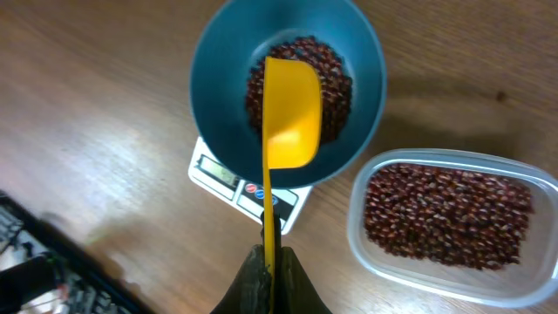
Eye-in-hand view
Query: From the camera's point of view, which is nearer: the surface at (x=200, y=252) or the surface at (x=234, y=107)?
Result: The surface at (x=234, y=107).
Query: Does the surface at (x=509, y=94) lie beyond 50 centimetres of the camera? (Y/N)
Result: N.
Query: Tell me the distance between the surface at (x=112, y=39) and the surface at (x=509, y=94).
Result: 49.3 centimetres.
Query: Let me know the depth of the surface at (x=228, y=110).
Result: 29.6 centimetres.
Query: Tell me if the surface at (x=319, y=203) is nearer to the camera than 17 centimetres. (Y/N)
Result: N.
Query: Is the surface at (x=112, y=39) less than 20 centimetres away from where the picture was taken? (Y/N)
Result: N.
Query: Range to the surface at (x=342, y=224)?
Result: 33.4 centimetres.
